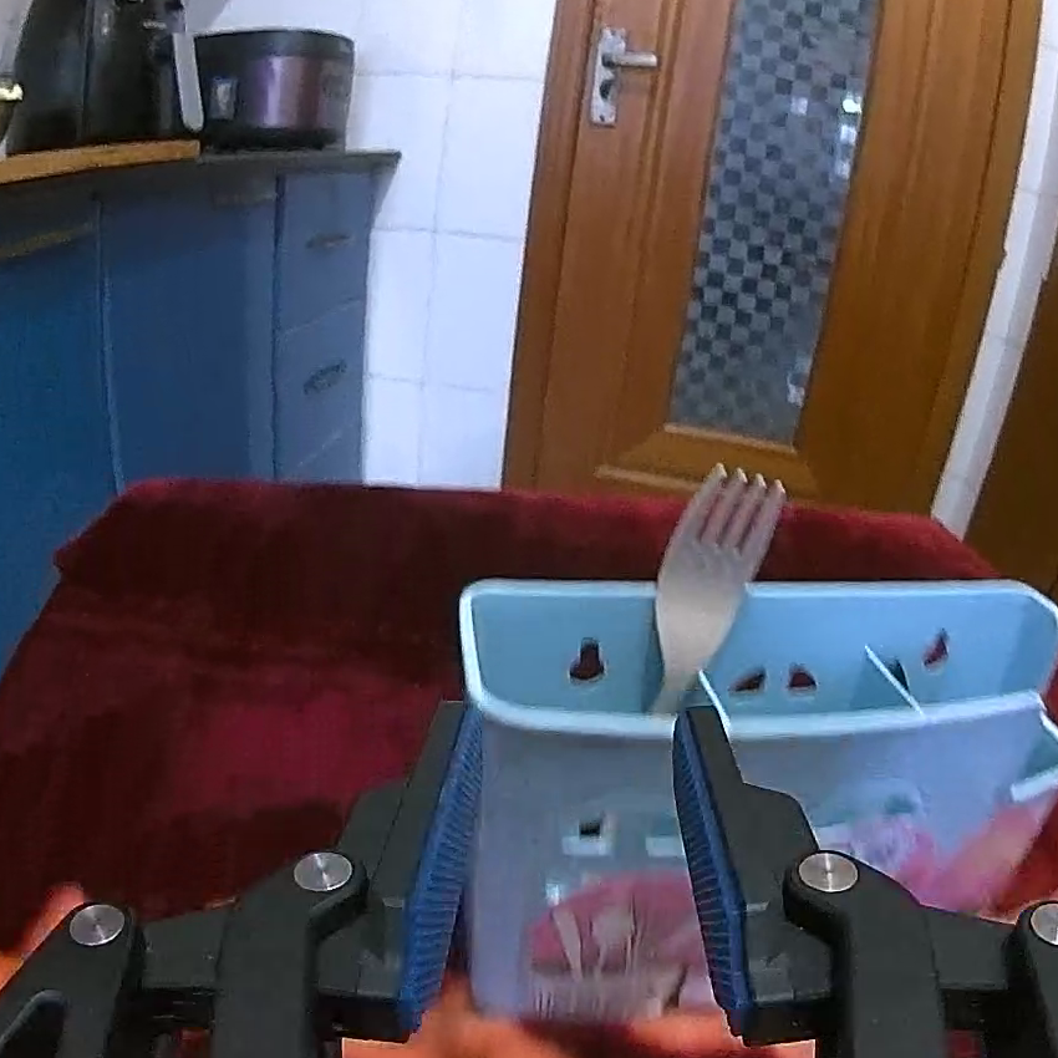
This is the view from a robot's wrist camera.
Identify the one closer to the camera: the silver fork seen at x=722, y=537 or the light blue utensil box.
The light blue utensil box.

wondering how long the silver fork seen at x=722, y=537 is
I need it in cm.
About 5.7 centimetres.

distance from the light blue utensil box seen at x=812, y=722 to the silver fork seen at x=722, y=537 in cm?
About 6.1 centimetres.

